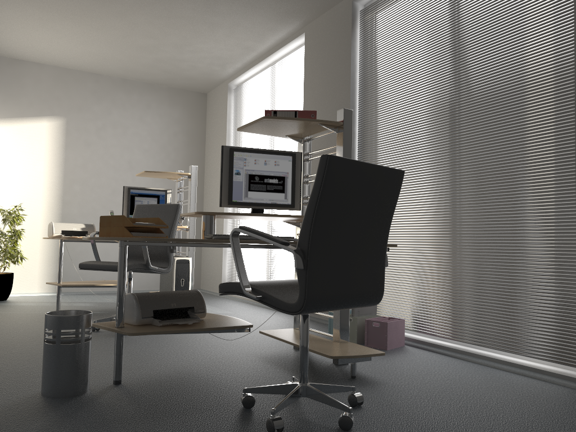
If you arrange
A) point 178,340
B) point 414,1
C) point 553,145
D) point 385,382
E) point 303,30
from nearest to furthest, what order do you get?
1. point 385,382
2. point 553,145
3. point 178,340
4. point 414,1
5. point 303,30

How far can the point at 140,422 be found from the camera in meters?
1.97

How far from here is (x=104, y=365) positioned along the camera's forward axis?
2.86 m

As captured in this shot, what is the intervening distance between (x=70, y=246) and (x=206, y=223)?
4472 mm

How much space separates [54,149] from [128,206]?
190 centimetres

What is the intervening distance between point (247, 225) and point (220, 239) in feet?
13.0

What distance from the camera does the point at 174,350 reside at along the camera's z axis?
3.29m

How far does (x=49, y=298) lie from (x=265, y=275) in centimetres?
263

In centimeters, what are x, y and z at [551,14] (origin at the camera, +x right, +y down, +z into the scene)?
(154, -117, 291)

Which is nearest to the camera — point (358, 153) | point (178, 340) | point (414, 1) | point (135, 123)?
point (178, 340)

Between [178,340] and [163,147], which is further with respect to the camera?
[163,147]

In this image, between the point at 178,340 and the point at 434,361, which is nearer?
the point at 434,361

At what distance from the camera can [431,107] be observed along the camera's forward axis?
3696 mm

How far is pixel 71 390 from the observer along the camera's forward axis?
2.27m

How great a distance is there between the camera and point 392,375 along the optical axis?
110 inches

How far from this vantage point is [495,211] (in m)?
3.17

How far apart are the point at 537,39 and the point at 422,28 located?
1.16 meters

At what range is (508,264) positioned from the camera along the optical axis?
3.08 meters

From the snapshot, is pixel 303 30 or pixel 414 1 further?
pixel 303 30

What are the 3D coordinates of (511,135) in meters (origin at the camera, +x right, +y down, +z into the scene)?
(1.39, -0.50, 3.11)

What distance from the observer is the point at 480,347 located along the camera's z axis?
3307mm

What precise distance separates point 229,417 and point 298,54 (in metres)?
4.28

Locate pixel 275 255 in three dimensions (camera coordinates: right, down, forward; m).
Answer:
(-0.15, 0.46, 5.89)
